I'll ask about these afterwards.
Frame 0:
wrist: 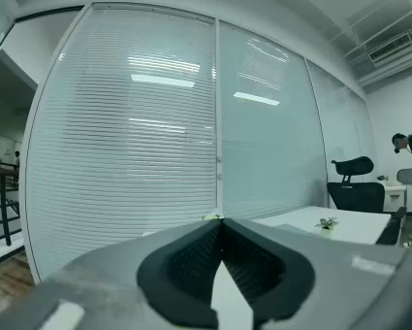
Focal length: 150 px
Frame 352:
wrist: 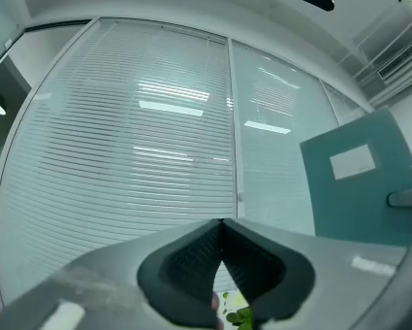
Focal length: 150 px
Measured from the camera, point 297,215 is 650 millimetres away.
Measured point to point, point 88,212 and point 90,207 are 22 millimetres apart.
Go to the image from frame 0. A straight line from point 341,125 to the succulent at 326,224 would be 1576 millimetres long.
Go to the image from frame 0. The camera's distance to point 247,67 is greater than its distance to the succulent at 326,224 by 460 millimetres.
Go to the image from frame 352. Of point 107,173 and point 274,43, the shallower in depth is point 107,173.
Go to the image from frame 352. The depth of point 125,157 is 540 millimetres.
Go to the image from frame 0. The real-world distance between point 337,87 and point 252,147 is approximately 1852 millimetres.
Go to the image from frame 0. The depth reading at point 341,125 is 1310 millimetres.
